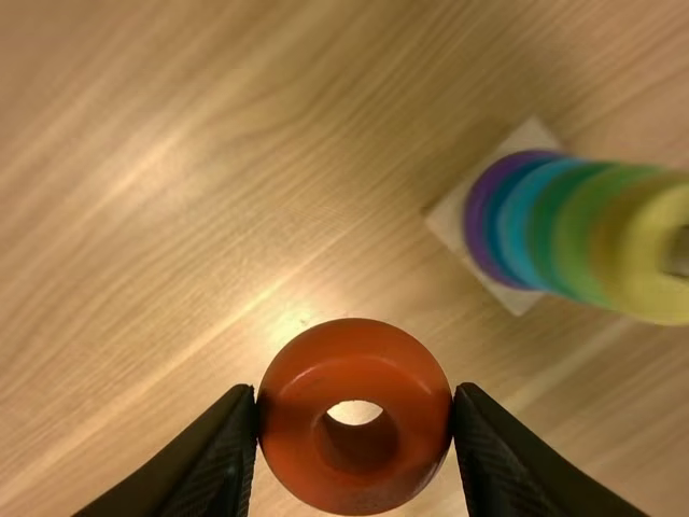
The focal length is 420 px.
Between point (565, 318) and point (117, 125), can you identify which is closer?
point (117, 125)

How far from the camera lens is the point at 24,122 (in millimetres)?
250

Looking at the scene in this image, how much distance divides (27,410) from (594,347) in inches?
15.17

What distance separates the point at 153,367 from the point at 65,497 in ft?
0.394

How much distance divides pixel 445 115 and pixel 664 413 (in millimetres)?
253

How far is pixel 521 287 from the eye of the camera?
0.712ft

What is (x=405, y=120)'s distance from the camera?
0.829 feet

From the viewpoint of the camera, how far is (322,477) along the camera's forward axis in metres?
0.088

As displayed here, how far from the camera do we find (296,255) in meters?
0.266

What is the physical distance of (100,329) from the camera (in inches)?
10.78

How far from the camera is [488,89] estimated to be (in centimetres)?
25.0

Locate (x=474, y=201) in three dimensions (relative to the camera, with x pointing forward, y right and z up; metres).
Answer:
(0.226, 0.068, 0.029)

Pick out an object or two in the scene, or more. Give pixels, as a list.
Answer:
- orange ring [357,343]

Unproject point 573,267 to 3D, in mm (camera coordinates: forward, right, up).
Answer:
(152, 82, -4)

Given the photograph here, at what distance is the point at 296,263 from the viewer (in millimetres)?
267

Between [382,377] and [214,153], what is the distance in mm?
211

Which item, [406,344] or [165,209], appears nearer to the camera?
[406,344]
